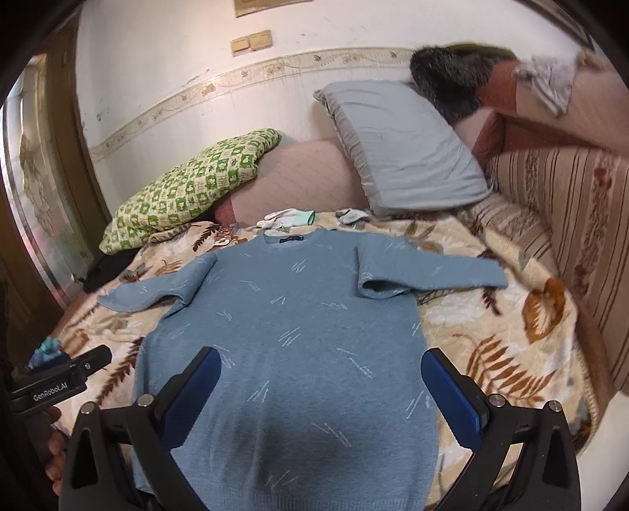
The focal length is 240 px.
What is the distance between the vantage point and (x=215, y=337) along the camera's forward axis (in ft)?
1.252

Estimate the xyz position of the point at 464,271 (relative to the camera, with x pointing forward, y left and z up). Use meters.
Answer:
(0.428, -0.293, 0.010)

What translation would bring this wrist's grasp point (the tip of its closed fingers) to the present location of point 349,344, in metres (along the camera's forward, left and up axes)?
(0.215, -0.043, -0.062)

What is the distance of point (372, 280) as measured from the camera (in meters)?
0.430

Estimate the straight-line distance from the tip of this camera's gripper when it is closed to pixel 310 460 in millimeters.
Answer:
197

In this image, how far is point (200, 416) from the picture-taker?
0.269 m

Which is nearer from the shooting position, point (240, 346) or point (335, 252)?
point (240, 346)

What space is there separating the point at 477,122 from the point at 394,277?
66.8cm

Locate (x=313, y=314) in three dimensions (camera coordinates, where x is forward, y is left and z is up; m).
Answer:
(0.407, 0.011, -0.063)

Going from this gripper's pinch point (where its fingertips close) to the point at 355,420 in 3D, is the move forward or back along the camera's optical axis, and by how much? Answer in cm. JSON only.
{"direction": "forward", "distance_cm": 12.5}

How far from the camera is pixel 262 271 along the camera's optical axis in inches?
21.05

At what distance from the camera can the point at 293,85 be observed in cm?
74.1

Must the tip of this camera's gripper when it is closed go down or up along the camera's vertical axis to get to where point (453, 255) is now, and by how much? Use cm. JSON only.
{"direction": "up", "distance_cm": 8.5}

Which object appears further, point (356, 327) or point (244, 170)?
point (244, 170)

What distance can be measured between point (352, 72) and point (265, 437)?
1.116 metres

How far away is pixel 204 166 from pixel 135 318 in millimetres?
494

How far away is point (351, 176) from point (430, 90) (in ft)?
1.567

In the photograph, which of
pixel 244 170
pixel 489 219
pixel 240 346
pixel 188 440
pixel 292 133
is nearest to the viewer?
pixel 188 440

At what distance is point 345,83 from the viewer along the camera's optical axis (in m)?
0.651

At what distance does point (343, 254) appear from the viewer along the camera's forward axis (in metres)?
0.542

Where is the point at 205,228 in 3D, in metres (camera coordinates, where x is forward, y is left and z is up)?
(0.739, 0.382, 0.164)

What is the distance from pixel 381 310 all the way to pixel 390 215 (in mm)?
310

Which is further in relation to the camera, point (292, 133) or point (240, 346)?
point (292, 133)

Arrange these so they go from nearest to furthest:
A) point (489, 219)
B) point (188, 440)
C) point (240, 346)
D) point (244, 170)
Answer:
point (188, 440) < point (240, 346) < point (489, 219) < point (244, 170)

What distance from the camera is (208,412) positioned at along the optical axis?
27.4 cm

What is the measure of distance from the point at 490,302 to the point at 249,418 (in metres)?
0.431

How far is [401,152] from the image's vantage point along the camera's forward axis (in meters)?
0.560
